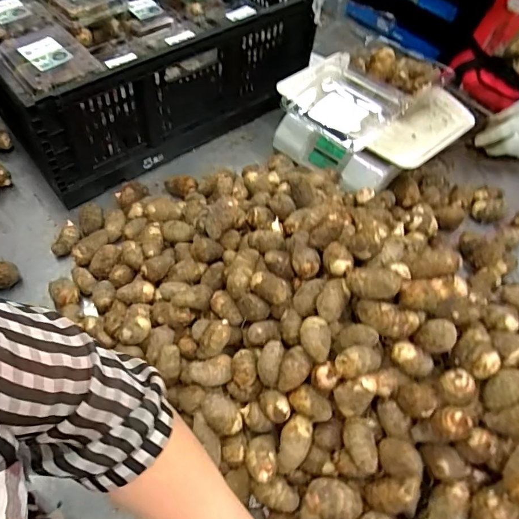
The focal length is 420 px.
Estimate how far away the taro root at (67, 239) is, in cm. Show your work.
Edges: (76, 224), (55, 257)
Actual size ~ 6.8 cm
Apparent size = sqrt((76 - 55)**2 + (257 - 224)**2) = 39 px
Distance = focal length * actual size / apparent size = 420 * 6.8 / 39 = 73.2 cm
